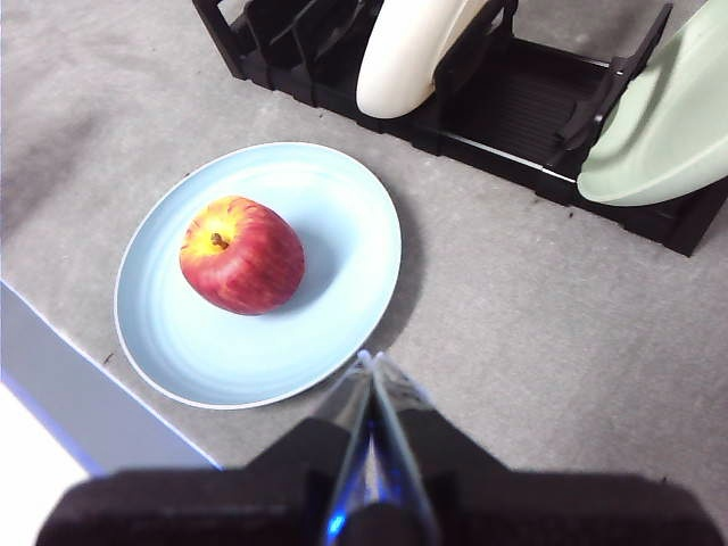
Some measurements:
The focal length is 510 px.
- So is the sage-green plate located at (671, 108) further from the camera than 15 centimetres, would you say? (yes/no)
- Yes
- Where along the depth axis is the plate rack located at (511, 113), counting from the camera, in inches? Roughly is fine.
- Around 15 inches
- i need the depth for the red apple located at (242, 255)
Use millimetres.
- Around 293 millimetres
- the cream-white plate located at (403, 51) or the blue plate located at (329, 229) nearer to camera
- The cream-white plate
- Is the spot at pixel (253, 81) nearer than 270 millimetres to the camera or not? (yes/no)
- No
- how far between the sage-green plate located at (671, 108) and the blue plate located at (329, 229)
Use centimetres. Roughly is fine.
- Around 24 centimetres
